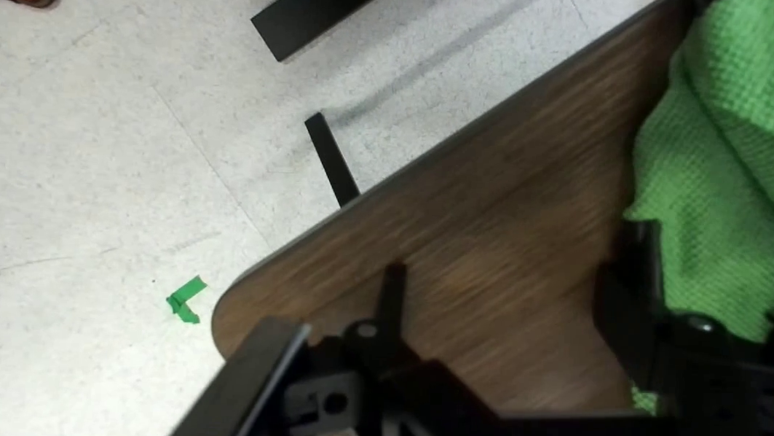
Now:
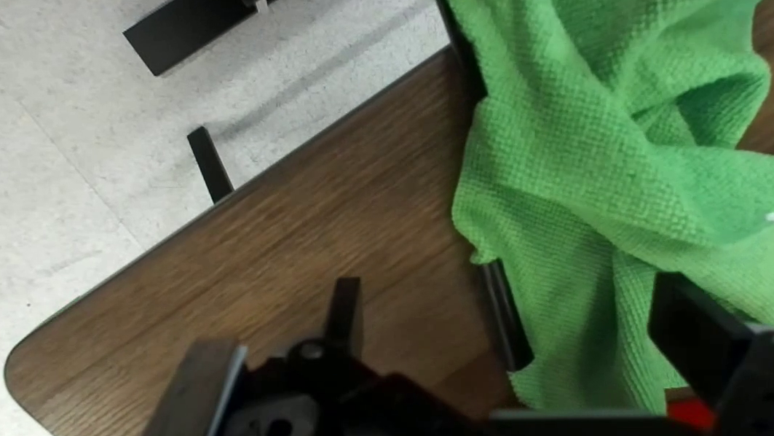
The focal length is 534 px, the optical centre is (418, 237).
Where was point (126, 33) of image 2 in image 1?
[253, 20]
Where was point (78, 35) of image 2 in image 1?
[209, 22]
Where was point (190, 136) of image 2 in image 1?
[307, 122]
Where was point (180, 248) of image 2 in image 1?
[403, 194]
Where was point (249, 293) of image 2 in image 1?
[475, 250]
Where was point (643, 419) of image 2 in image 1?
on the gripper
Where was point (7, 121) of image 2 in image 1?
[143, 105]
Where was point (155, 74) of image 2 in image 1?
[278, 59]
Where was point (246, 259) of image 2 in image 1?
[475, 209]
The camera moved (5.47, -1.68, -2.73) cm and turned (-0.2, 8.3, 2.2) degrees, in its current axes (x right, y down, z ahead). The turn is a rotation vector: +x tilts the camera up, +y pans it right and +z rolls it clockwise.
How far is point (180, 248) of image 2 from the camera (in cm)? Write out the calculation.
Same point in image 1: (403, 194)
Lens distortion: small
With the camera's turn undone = (403, 194) rotated by (0.2, -8.3, -2.2) degrees = (323, 194)
Shift in x = 323 - 180 = 143 px
Pixels from centre = 323 - 418 = -95 px
Depth = (focal length * move right - pixels from centre * move ahead) / shift = (534 * 5.47 - (-95) * (-2.73)) / 143 = (2920.98 - 259.35) / 143 = 2661.63 / 143 = 18.6 cm
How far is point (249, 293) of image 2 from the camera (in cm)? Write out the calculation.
Same point in image 1: (475, 250)
Lens distortion: small
With the camera's turn undone = (475, 250) rotated by (0.2, -8.3, -2.2) degrees = (398, 247)
Shift in x = 398 - 249 = 149 px
Pixels from centre = 398 - 418 = -20 px
Depth = (focal length * move right - pixels from centre * move ahead) / shift = (534 * 5.47 - (-20) * (-2.73)) / 149 = (2920.98 - 54.6) / 149 = 2866.38 / 149 = 19.2 cm
